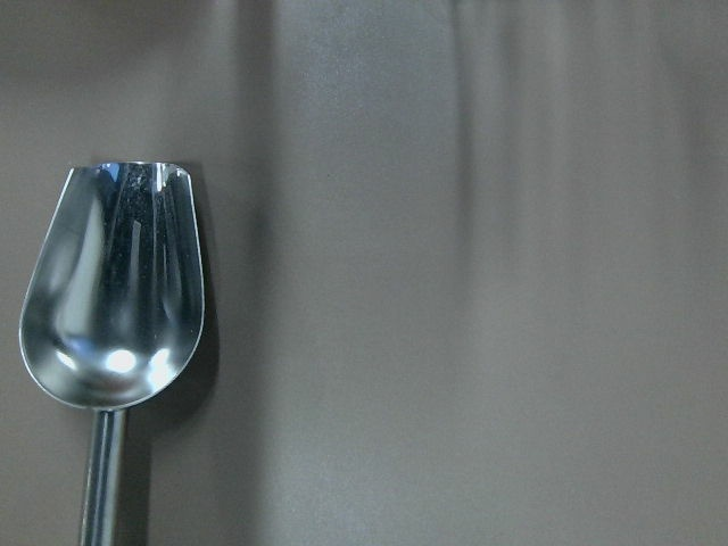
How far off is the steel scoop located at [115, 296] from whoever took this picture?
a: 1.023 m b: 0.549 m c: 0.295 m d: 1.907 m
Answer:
c
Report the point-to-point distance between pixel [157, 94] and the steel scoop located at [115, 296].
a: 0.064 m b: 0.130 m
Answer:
b
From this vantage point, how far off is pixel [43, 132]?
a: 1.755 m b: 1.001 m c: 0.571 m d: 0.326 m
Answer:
d
